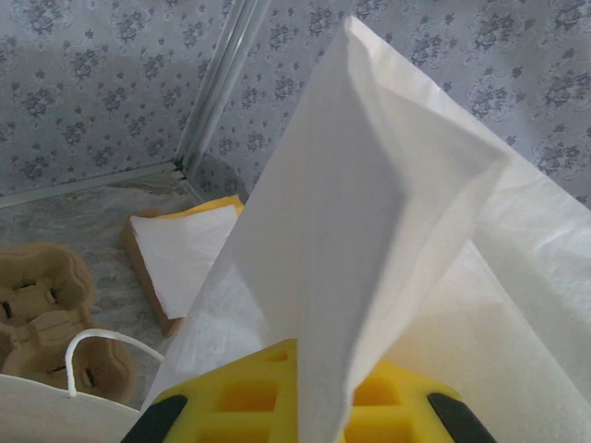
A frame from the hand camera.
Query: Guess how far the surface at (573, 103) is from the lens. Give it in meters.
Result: 0.442
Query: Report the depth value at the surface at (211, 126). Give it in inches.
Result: 31.4
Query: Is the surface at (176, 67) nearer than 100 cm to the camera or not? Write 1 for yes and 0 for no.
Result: 1
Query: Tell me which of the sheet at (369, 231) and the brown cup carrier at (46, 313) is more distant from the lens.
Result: brown cup carrier
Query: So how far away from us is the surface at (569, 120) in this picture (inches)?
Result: 17.7
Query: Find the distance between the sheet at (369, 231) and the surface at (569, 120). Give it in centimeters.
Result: 50.9
